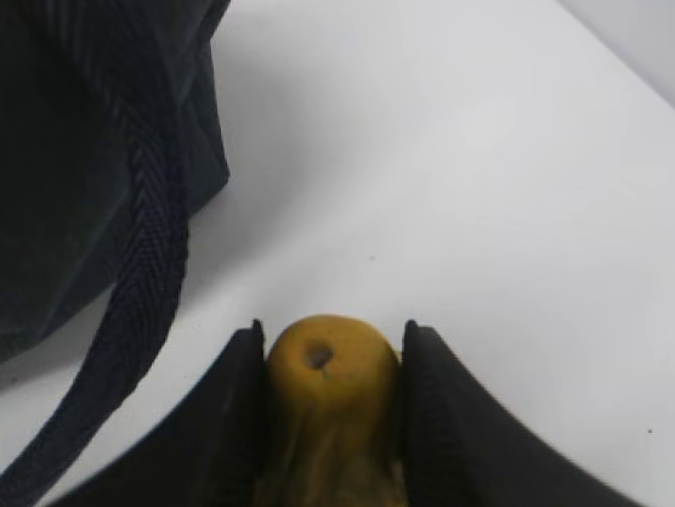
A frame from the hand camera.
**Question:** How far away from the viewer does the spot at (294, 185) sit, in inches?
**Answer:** ~11.0 in

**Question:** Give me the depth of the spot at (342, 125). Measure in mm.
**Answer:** ~301 mm

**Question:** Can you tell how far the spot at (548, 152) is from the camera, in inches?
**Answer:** ~12.5 in

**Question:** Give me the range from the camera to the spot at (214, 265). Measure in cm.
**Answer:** ~25.5 cm

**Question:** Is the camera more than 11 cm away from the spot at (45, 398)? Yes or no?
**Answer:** yes

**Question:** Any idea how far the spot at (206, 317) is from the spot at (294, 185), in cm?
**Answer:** ~7.6 cm

